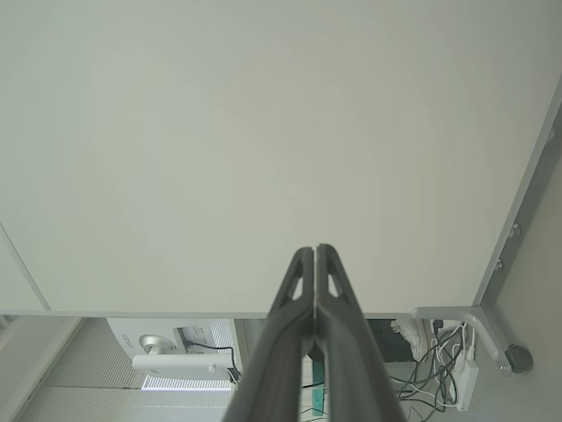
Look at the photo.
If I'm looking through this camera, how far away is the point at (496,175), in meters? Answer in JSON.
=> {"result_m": 0.671}
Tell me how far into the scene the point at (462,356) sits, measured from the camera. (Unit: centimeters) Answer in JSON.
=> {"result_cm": 103.2}
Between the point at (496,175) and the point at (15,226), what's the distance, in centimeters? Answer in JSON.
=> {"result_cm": 109.7}
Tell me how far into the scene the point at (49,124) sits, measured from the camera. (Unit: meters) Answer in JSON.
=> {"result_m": 0.680}
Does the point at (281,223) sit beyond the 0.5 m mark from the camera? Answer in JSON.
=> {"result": true}
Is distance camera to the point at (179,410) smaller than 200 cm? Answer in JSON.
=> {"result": false}
